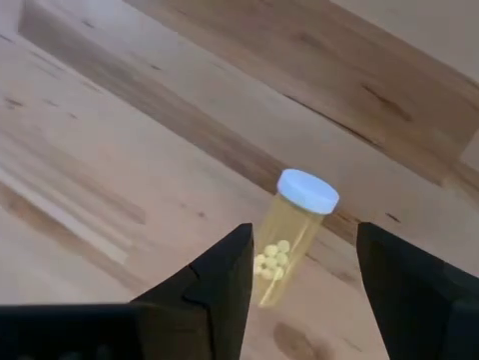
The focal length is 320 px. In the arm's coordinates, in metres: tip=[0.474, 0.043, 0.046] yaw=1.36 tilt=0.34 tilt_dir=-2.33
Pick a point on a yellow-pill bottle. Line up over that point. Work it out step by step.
Yellow-pill bottle: at (305, 199)
Spot straight below the gripper: (327, 208)
Error right in the picture ≈ -0.009 m
Error up in the picture ≈ 0.004 m
Picture right, in the arm's axes = (cos(yaw), sin(yaw)) = (cos(1.36), sin(1.36)) = (0.209, 0.978)
Picture up, in the arm's axes = (-sin(yaw), cos(yaw)) = (-0.978, 0.209)
Move = error right · picture right + error up · picture up = -0.009 · (0.209, 0.978) + 0.004 · (-0.978, 0.209) = (-0.006, -0.008) m
Target = tip + move = (0.474, 0.043) + (-0.006, -0.008) = (0.468, 0.035) m
Length of the move = √((-0.006)² + (-0.008)²) = 0.010 m
Already lined up (within 0.02 m)? 0.010 < 0.02, so yes
